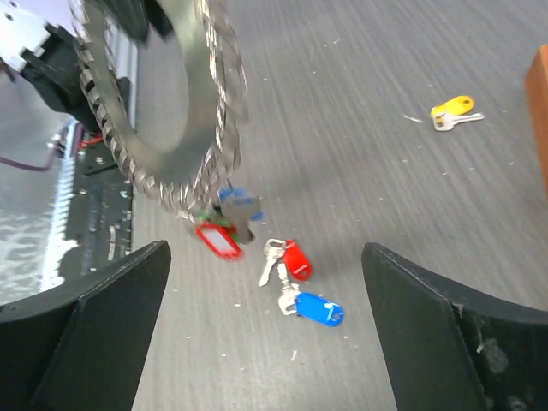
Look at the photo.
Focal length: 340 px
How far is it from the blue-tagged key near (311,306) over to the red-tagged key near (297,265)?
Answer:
1.8 inches
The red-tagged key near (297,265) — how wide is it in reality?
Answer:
0.9 inches
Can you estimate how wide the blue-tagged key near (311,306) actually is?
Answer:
0.9 inches
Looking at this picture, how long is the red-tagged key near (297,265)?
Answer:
1.5 inches
